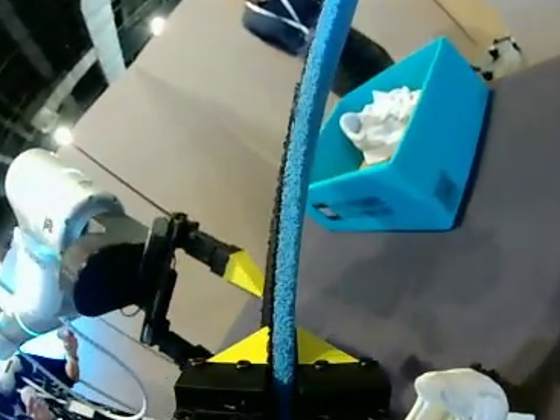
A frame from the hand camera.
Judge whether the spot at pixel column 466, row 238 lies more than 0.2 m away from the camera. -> yes
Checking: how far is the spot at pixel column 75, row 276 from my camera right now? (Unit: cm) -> 20.1 cm from the camera.
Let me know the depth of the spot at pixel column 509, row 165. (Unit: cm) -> About 36.1 cm.
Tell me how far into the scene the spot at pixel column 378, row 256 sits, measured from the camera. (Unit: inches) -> Depth: 20.3 in.
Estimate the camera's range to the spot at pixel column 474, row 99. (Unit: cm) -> About 44.8 cm.
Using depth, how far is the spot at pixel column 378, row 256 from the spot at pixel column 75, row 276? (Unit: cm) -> Close to 44.8 cm.
